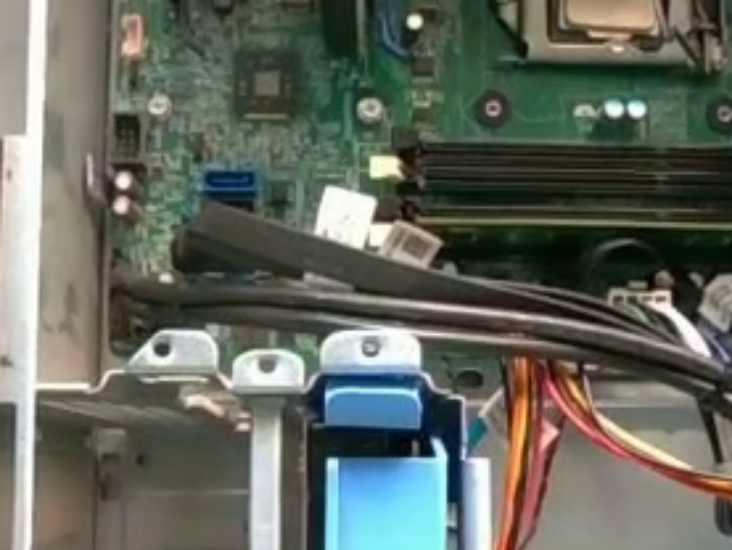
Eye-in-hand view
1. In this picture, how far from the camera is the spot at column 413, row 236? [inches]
It's about 10.4 inches away.
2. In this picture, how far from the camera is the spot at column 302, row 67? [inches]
Looks like 13.3 inches.
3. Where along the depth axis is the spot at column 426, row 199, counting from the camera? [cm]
I'd estimate 32.4 centimeters.
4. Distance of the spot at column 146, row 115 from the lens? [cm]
33.1 centimeters.
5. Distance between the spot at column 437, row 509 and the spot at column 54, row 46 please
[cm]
It comes to 16.4 centimeters.
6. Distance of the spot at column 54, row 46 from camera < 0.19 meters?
No
